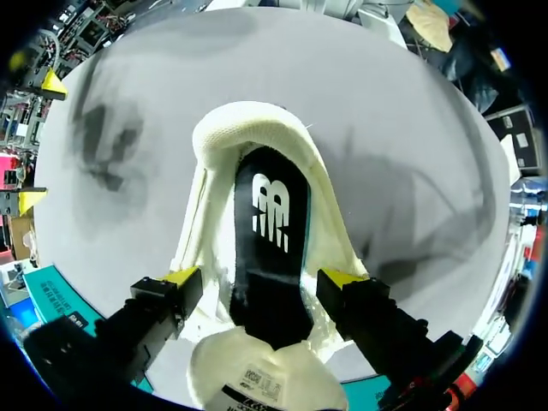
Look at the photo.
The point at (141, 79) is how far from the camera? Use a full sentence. In camera coordinates, the point at (141, 79) has a depth of 173 mm.
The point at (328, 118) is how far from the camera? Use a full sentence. In camera coordinates, the point at (328, 118) has a depth of 169 mm.
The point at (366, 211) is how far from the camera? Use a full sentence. In camera coordinates, the point at (366, 211) has a depth of 173 mm.
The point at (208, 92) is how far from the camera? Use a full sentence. In camera coordinates, the point at (208, 92) has a depth of 172 mm.
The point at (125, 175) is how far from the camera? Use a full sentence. In camera coordinates, the point at (125, 175) has a depth of 181 mm.
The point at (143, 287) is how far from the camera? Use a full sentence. In camera coordinates, the point at (143, 287) has a depth of 59 mm.
